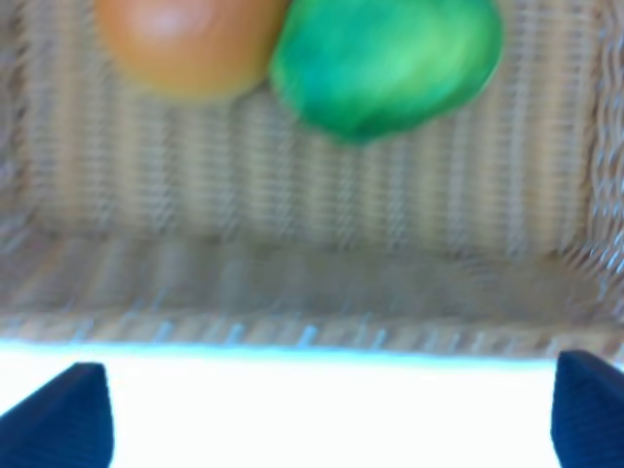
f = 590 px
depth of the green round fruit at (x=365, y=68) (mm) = 190
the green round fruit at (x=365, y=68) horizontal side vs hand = right
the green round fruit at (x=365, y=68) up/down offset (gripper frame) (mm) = up by 52
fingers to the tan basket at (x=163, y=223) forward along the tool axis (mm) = 133
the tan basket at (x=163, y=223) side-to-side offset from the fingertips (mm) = left by 66
